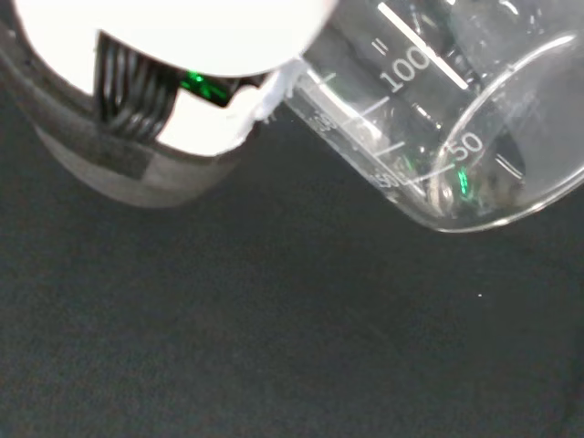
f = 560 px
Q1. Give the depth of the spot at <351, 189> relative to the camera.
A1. about 25.3 cm

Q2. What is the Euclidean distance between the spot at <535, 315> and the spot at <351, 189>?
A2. about 10.3 cm

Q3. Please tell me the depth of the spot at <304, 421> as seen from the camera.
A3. about 24.3 cm

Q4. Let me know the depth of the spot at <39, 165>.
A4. about 23.9 cm

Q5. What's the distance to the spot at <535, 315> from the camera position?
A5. about 25.9 cm

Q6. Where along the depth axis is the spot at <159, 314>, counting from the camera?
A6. about 24.0 cm

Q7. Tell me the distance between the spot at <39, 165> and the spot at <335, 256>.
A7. about 13.3 cm

